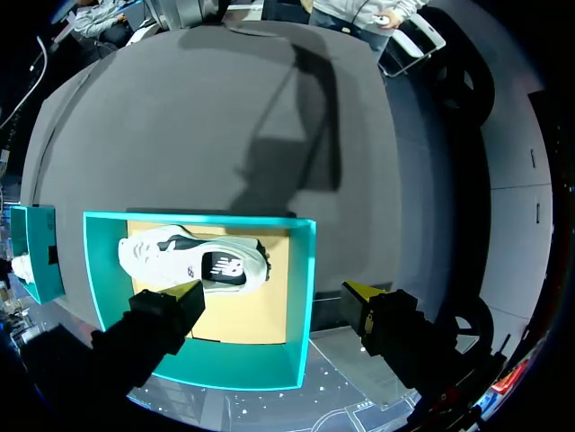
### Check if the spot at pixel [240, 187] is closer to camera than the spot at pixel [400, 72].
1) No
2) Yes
2)

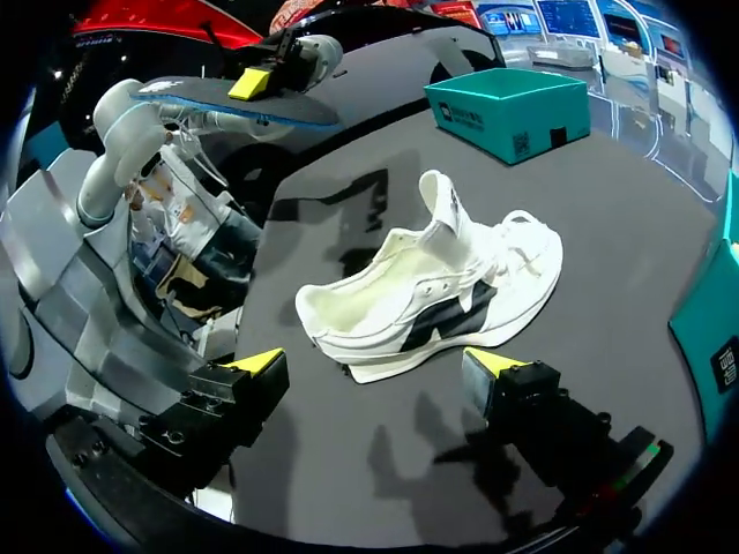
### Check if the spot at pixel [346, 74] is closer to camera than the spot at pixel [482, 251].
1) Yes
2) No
2)

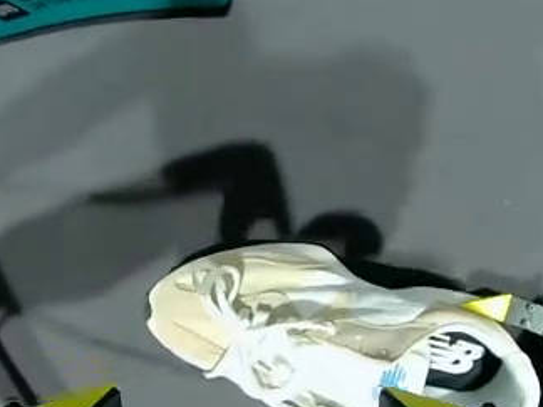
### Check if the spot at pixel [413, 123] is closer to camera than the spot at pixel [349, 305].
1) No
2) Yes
1)

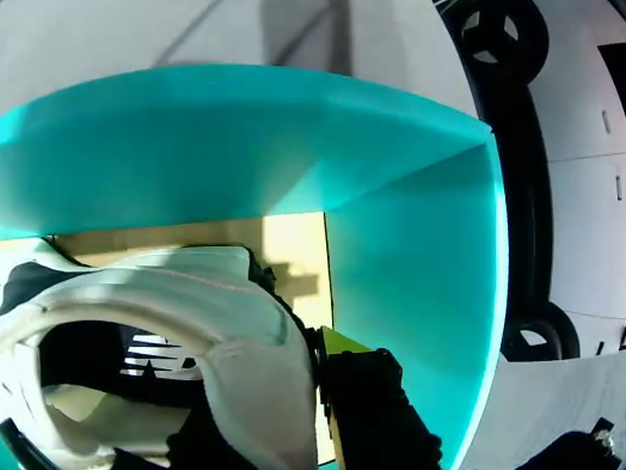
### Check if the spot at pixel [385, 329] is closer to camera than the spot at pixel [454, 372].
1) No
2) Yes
1)

